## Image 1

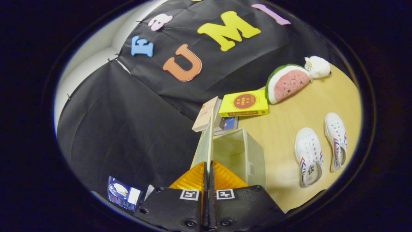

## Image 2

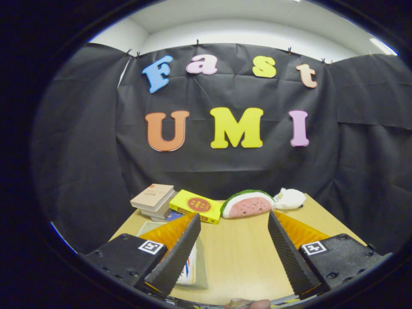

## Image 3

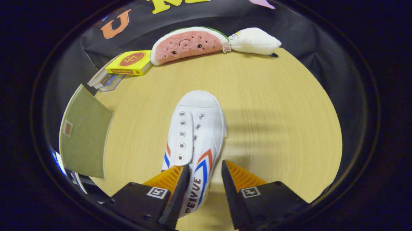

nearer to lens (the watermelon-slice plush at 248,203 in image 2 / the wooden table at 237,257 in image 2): the wooden table
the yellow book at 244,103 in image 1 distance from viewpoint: 536 millimeters
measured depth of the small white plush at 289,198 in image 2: 610 millimeters
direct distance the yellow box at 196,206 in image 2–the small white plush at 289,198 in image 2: 505 millimeters
